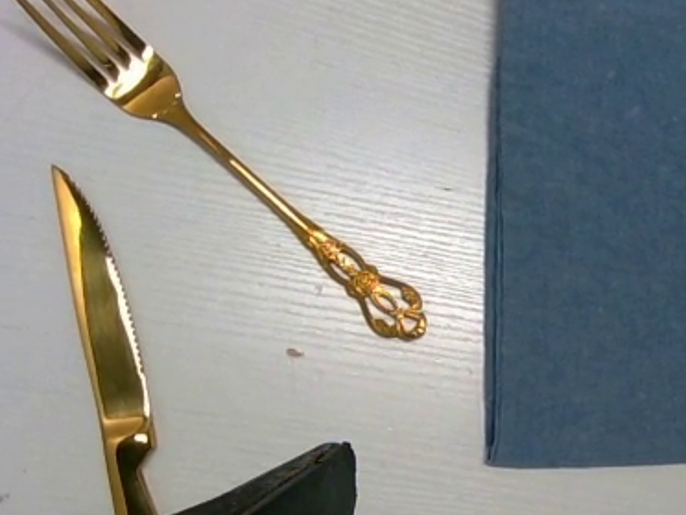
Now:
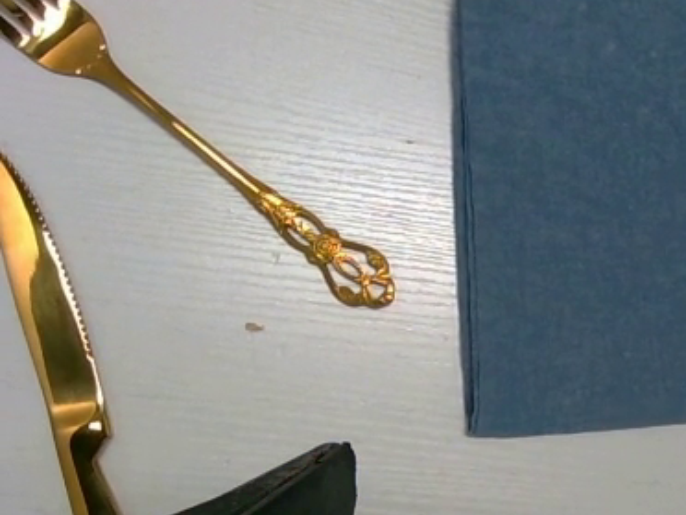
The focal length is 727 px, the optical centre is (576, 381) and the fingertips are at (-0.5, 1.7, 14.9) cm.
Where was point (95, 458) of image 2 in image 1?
[139, 468]
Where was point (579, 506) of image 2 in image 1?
out of view
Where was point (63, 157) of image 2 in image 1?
[133, 191]
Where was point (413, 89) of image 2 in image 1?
[453, 142]
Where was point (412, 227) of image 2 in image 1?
[444, 267]
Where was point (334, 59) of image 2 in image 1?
[383, 113]
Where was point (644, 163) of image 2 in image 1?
[663, 217]
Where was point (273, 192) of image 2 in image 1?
[320, 230]
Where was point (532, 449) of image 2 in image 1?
[547, 481]
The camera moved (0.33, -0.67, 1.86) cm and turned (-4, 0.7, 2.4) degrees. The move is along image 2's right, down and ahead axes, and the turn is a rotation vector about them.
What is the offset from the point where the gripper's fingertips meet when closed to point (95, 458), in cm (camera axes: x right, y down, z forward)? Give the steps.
Match in image 1: (139, 468)
Lens distortion: small
Corrected for the turn = (139, 468) rotated by (4, -0.7, -2.4) degrees = (133, 436)
Shift in x = 133 - 95 = 38 px
Pixels from centre = 133 - 576 = -443 px
Depth = (focal length * move right - pixels from centre * move ahead) / shift = (727 * 0.33 - (-443) * 1.86) / 38 = (239.91 - (-823.98)) / 38 = 1063.89 / 38 = 28.0 cm
Right of the camera ~ -18.8 cm
Down from the camera ~ 3.0 cm
Offset = (right, down, depth) - fingertips = (-18.8, 3.0, 28.0) - (-0.5, 1.7, 14.9) = (-18.3, 1.3, 13.1) cm
If I closed now, would that point be between the fingertips? no
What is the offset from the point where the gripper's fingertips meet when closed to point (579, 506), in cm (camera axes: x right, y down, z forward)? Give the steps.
Match in image 1: out of view, so can't triangulate
Depth ~ 33.9 cm
Right of the camera = (x - centre x) * depth / focal length = (579 - 576) * 33.9 / 727 = 0.1 cm
Down from the camera = (y - centre y) * depth / focal length = (506 - 381) * 33.9 / 727 = 5.8 cm
Offset = (right, down, depth) - fingertips = (0.1, 5.8, 33.9) - (-0.5, 1.7, 14.9) = (0.6, 4.1, 19.0) cm
If I closed now, would that point be between the fingertips? no
